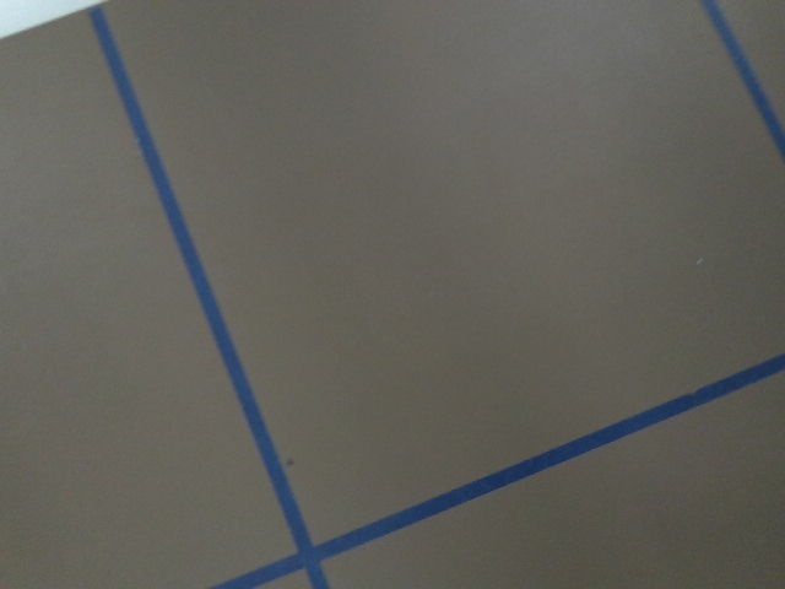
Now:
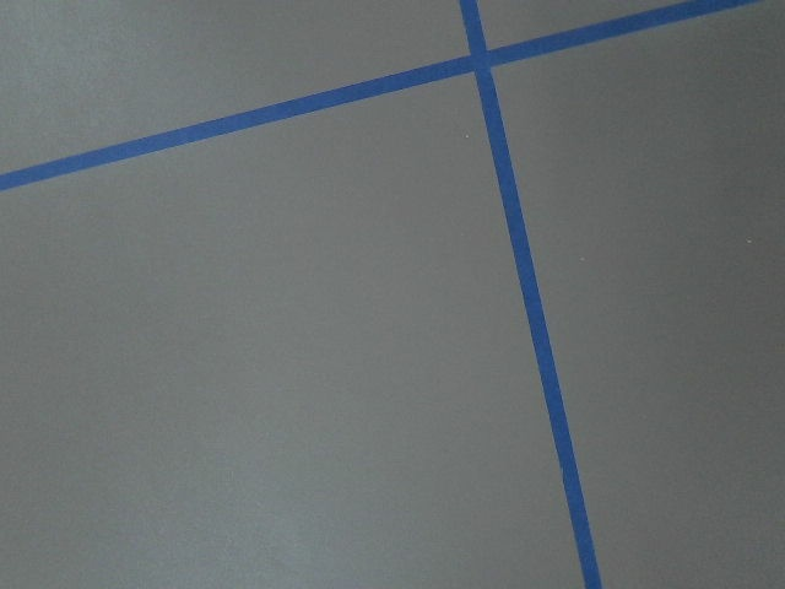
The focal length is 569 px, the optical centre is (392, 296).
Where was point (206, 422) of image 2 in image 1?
out of view
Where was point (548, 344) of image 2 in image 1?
out of view
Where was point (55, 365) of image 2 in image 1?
out of view
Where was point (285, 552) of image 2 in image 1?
out of view
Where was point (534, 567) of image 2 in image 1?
out of view
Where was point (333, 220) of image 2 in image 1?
out of view
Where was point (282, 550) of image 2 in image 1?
out of view
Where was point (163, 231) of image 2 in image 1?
out of view
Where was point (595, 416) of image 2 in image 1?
out of view
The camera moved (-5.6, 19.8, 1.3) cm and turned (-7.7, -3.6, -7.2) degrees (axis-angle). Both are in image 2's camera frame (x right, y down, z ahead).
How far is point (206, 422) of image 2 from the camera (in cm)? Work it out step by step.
In image 1: out of view, so can't triangulate
Depth ~ 37.4 cm
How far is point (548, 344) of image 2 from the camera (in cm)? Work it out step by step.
In image 1: out of view, so can't triangulate
Depth ~ 35.4 cm
